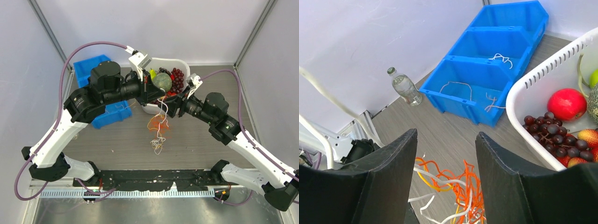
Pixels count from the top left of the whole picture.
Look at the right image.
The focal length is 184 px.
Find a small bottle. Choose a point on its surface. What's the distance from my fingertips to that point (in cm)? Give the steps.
Where the fingertips would meet: pixel (445, 133), depth ≈ 14.9 cm
Small bottle: pixel (407, 89), depth ≈ 62.9 cm
Forward = object depth − fingertip depth = 62.9 − 14.9 = 48.0 cm
Right of the fingertips ≈ -14.2 cm
Down from the fingertips ≈ -9.5 cm
Straight-line distance = √(forward² + right² + down²) = √(48.0² + (-14.2)² + (-9.5)²) = 50.9 cm
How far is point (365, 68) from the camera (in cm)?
70.8
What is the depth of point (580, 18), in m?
0.564
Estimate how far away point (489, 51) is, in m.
0.677
